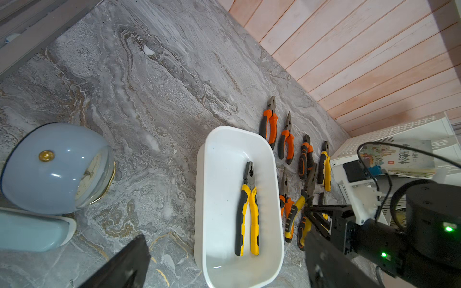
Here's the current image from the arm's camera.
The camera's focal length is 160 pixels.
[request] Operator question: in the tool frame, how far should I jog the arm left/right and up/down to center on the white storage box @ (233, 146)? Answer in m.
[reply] Right: 0.014 m, down: 0.067 m
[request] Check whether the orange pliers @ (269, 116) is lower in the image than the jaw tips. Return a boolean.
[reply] False
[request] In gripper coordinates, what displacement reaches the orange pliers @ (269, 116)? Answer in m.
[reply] Right: 0.117 m, down: 0.040 m, forward: 0.361 m
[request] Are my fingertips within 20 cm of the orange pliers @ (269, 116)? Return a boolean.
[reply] False
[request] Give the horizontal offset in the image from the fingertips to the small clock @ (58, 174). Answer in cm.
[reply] Left: 14.9 cm
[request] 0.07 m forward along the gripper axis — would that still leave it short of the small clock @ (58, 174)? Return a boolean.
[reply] False
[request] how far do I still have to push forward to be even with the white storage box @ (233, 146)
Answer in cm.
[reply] 24.6 cm
